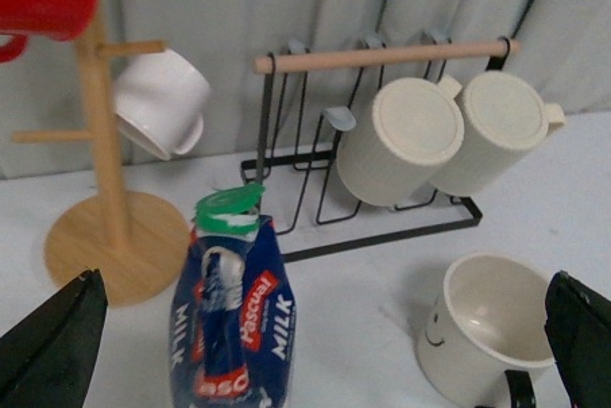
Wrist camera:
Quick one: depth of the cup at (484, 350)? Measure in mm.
about 348 mm
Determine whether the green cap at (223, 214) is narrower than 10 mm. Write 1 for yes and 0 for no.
0
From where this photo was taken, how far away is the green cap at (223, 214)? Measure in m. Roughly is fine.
about 0.25 m
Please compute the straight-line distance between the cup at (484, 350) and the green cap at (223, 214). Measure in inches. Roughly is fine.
about 8 in
